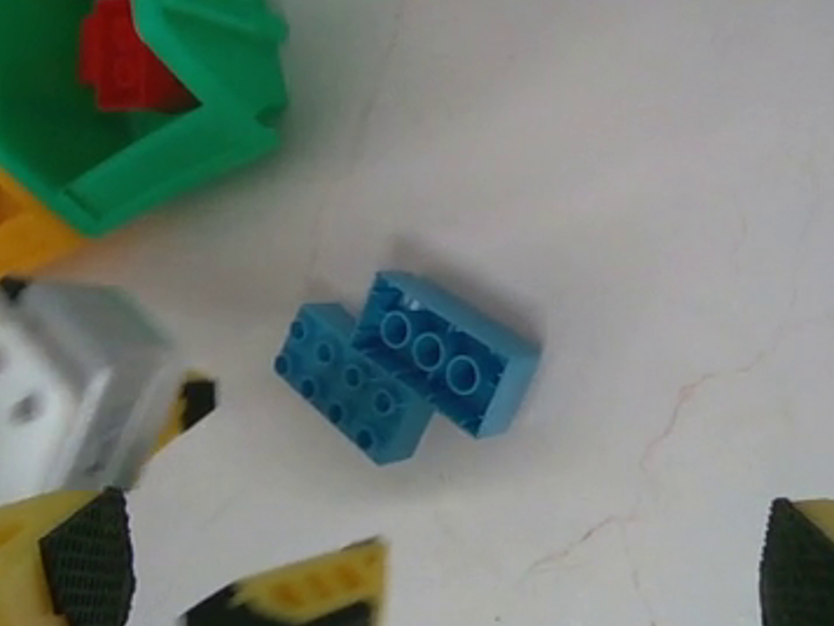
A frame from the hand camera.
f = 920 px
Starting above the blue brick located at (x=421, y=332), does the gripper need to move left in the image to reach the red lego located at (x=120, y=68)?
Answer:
yes
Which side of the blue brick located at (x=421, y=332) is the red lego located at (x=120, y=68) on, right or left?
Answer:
left
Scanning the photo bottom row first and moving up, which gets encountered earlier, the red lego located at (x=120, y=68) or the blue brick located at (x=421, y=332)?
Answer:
the blue brick
